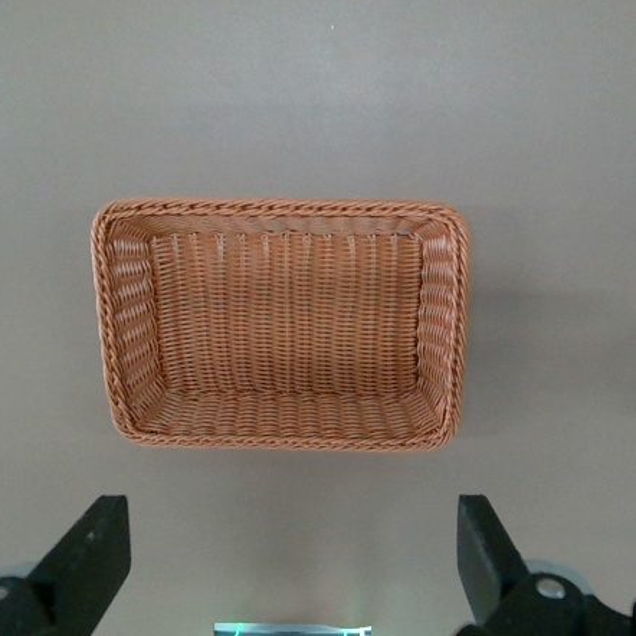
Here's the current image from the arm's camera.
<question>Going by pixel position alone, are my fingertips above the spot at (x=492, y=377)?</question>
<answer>No.</answer>
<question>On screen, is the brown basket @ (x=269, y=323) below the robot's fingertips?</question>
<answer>No.</answer>
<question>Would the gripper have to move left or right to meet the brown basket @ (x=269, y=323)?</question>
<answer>left</answer>
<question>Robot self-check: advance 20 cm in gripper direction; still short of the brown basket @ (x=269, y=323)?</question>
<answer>Yes.</answer>
